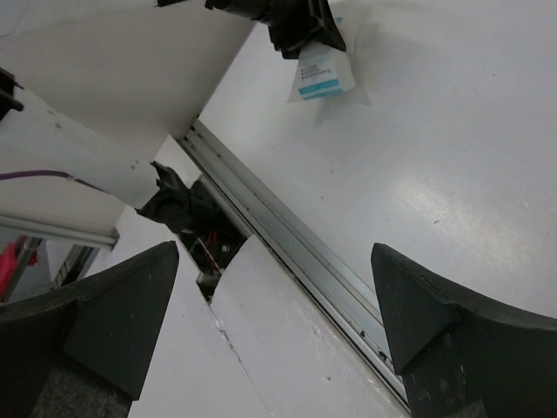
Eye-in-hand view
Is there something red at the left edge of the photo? Yes, there is.
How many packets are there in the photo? There is one packet.
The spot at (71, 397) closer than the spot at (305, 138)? yes
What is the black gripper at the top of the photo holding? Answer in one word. Packet
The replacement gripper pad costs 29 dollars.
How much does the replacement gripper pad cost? It costs 29 dollars.
